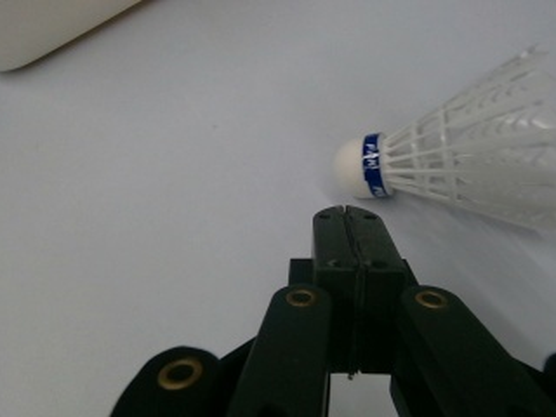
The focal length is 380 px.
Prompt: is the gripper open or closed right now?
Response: it's closed

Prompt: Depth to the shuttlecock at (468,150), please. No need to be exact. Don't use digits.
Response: Thirteen centimetres

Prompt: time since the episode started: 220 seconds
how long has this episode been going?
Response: 220 seconds

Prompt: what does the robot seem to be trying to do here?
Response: probably pick up the shuttlecock

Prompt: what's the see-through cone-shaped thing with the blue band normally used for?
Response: it's hit back and forth with rackets in badminton.

